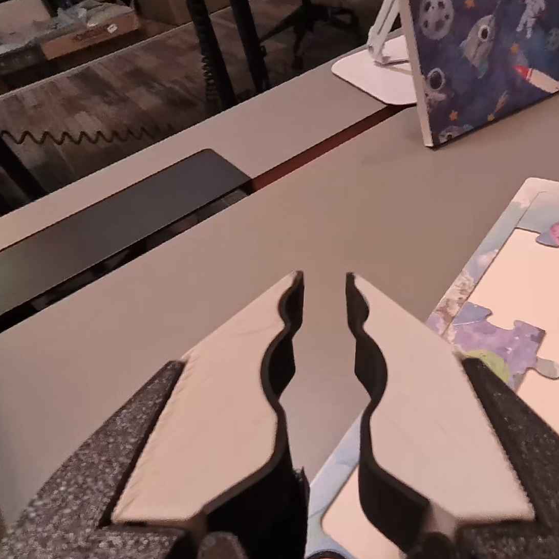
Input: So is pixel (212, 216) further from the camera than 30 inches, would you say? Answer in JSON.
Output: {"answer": false}
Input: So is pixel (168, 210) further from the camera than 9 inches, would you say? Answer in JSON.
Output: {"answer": true}
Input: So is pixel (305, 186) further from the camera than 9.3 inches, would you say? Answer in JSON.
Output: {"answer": true}
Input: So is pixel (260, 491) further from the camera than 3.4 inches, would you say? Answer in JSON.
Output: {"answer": false}
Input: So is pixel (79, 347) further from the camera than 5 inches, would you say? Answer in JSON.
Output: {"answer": true}
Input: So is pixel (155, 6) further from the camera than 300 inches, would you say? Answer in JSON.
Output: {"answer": false}
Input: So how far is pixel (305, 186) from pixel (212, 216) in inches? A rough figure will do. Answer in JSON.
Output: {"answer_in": 3}
